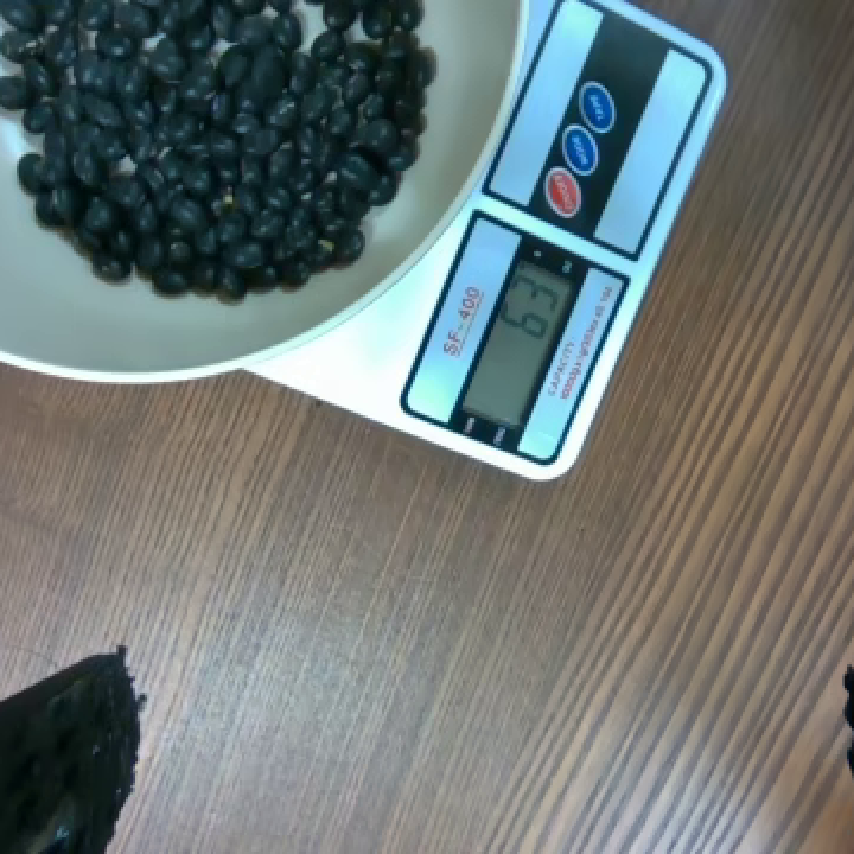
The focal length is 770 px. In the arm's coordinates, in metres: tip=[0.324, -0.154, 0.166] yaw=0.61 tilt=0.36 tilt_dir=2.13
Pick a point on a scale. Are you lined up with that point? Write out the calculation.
Scale: at (475, 359)
Going straight down, the gripper lands at: (500, 478)
Gap right in the picture ≈ -0.008 m
Gap up in the picture ≈ 0.042 m
Picture right, in the arm's axes = (cos(yaw), sin(yaw)) = (cos(0.61), sin(0.61)) = (0.820, 0.573)
Picture up, in the arm's axes = (-sin(yaw), cos(yaw)) = (-0.573, 0.820)
Move = gap right × picture right + gap up × picture up = -0.008 × (0.820, 0.573) + 0.042 × (-0.573, 0.820) = (-0.031, 0.030) m
Goal = tip + move = (0.324, -0.154) + (-0.031, 0.030) = (0.293, -0.124) m
Length of the move = √((-0.031)² + 0.030²) = 0.043 m
Lined up (within 0.02 m)? 0.043 ≥ 0.02, so no
